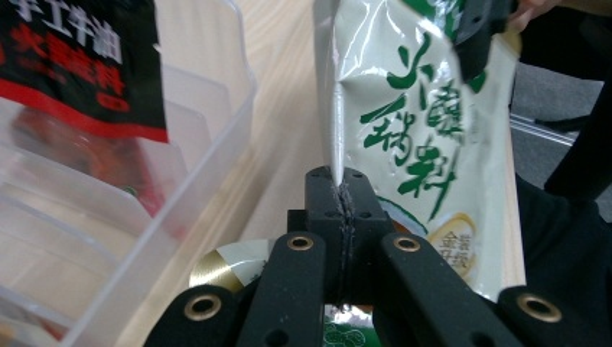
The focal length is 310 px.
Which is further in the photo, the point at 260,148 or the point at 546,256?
the point at 546,256

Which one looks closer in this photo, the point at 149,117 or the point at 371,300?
the point at 371,300

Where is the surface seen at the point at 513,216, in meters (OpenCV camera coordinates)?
(0.144, 0.030, 0.214)

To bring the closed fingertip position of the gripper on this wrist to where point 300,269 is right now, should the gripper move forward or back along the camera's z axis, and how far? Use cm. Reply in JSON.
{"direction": "back", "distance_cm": 5.2}

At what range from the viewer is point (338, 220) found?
2.97 inches

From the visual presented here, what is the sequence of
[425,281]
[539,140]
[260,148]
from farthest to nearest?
[539,140] → [260,148] → [425,281]

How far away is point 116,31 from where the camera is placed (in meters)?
0.095

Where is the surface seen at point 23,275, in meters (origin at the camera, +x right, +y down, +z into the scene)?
(-0.150, 0.055, 0.166)

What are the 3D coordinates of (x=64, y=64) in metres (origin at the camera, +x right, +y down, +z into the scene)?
(-0.083, -0.038, 0.107)

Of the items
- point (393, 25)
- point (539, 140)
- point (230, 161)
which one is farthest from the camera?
point (539, 140)

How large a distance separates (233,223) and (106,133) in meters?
0.093

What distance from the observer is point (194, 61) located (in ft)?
0.694

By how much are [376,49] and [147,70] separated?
7.4 cm

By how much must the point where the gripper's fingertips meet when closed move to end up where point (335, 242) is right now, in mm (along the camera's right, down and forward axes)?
(-3, 10, -37)

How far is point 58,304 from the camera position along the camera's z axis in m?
0.159

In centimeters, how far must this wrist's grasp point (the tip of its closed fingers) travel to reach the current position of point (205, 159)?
7.9

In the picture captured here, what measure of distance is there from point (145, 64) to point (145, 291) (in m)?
0.117

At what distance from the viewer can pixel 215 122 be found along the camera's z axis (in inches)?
9.23

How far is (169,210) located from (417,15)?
12.7 centimetres

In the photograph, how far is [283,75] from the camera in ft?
0.946

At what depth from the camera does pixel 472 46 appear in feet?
0.321

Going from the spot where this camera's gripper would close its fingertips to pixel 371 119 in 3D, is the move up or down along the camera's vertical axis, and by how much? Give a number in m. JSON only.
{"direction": "up", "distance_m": 0.024}

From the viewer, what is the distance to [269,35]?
1.079 ft

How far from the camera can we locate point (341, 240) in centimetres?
7.6

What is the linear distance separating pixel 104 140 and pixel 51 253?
3.80 inches

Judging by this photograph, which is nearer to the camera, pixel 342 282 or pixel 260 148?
pixel 342 282

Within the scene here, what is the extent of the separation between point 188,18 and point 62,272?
6.45 inches
